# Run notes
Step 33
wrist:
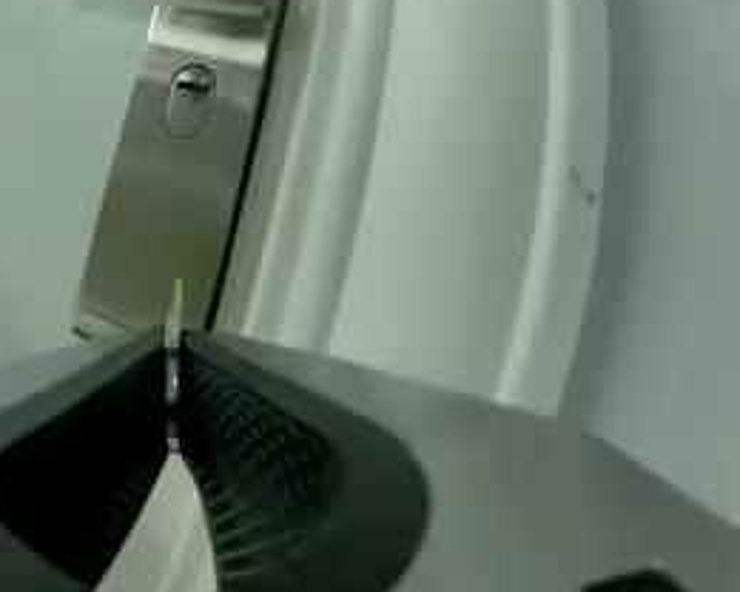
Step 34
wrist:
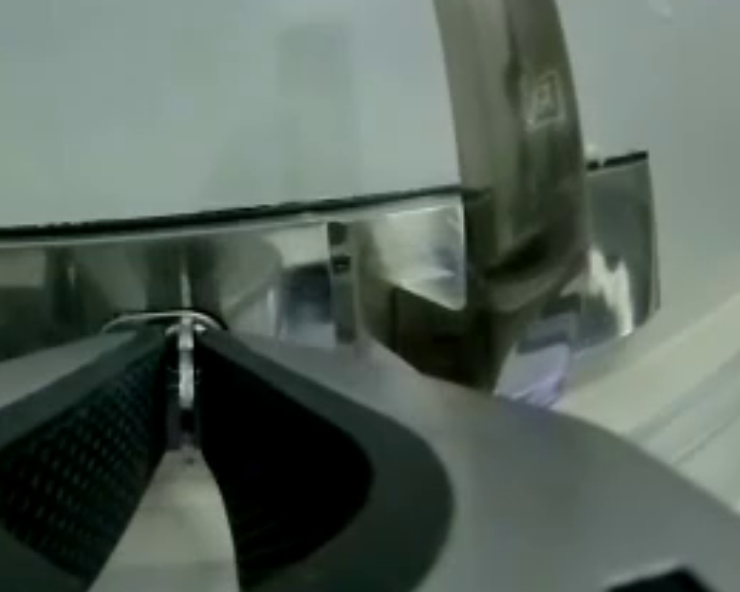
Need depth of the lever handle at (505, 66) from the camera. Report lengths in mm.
83
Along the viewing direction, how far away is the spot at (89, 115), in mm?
103
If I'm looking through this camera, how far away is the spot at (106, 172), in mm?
110
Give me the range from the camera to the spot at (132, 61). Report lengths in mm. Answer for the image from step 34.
105
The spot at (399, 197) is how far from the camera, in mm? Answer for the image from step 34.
152
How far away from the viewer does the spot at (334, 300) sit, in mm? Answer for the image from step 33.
181
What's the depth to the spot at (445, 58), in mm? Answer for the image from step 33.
166
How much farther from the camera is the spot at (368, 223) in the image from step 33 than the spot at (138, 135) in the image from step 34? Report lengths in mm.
65
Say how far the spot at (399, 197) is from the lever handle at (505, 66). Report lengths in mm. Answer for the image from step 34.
72
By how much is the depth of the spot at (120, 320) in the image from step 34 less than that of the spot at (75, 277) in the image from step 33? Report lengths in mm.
79
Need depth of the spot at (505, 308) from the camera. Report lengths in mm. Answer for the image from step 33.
175
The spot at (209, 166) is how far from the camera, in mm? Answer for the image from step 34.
123
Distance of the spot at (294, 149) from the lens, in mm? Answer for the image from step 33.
191
